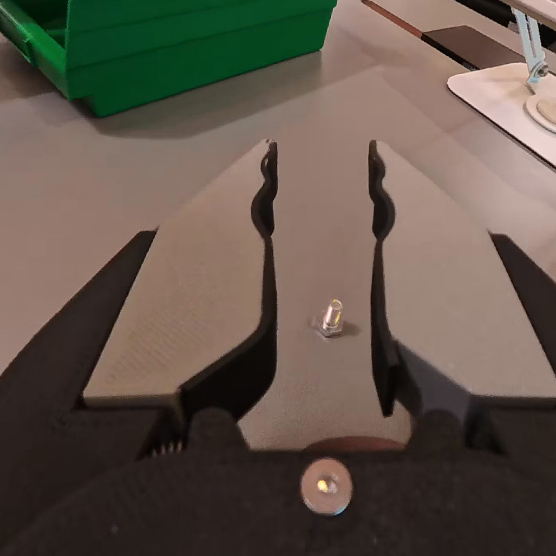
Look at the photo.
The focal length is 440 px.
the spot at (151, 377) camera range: 0.072 meters
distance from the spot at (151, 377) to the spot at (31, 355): 0.020 meters
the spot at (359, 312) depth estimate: 0.266 meters
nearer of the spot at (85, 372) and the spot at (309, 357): The spot at (85, 372)
